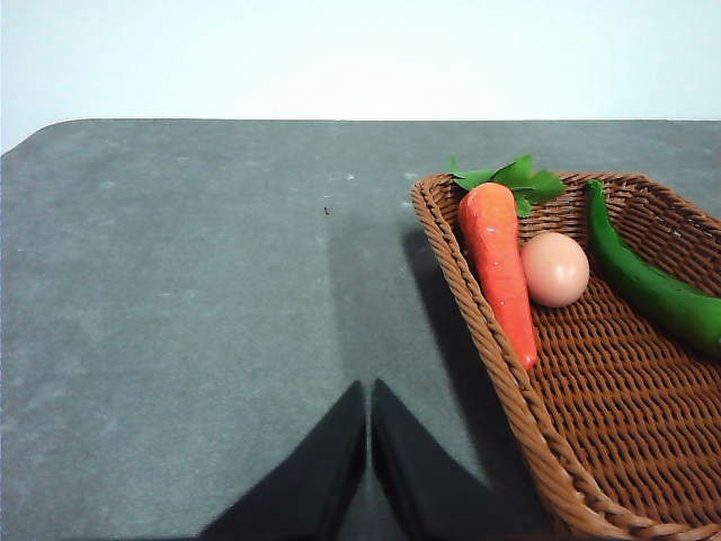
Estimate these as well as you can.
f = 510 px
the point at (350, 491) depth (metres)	0.098
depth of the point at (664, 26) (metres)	0.694
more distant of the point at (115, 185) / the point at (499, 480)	point at (115, 185)
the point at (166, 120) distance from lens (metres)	0.698
